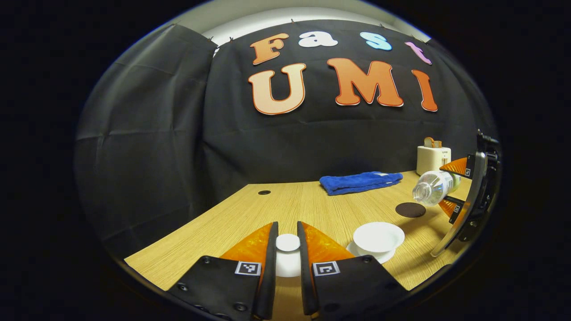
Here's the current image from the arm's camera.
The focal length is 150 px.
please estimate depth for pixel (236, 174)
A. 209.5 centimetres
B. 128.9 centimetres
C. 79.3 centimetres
C
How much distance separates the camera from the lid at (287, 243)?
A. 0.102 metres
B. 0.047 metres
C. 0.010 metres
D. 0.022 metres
A
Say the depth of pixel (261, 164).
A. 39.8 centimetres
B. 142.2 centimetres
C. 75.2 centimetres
C
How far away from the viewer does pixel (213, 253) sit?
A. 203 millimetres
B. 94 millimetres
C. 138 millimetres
A
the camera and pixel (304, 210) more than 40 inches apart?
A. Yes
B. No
B
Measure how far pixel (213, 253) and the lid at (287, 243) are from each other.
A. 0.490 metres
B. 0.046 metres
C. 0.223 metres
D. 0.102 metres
C
